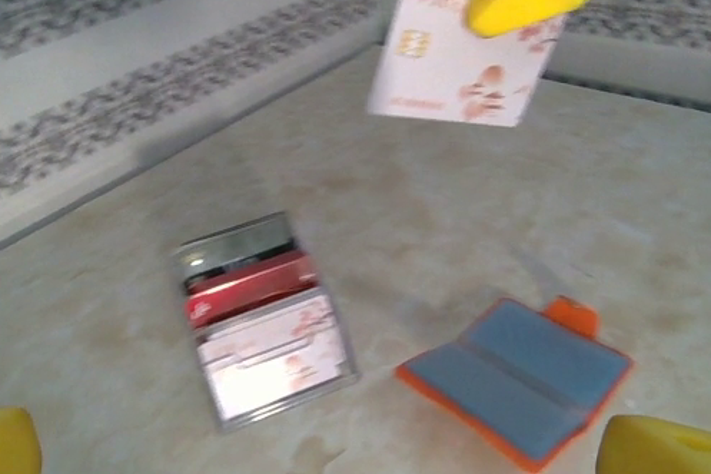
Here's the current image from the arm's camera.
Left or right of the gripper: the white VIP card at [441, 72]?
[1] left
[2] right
[2]
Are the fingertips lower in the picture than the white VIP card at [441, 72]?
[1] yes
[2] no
[1]
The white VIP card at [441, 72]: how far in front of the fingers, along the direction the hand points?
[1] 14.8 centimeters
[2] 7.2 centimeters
[1]
